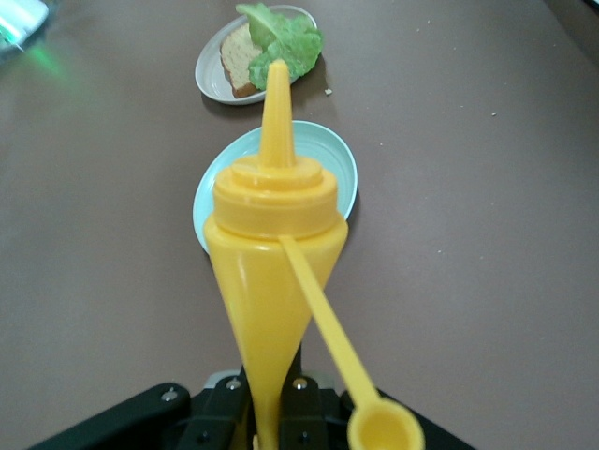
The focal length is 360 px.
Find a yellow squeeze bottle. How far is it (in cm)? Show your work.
Location: (275, 192)
Opposite edges: (214, 271), (346, 237)
Size in the image = √((346 - 214)² + (271 - 237)²) = 136 px
True size ≈ 4.1 cm
Distance = focal length × true size / size in the image = 360 × 4.1 / 136 = 10.9 cm
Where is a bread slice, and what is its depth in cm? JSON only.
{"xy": [238, 49], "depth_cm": 55.7}
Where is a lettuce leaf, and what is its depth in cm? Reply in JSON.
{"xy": [292, 41], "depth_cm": 48.3}
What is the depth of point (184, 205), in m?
0.475
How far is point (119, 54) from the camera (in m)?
0.713
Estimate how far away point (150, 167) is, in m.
0.531
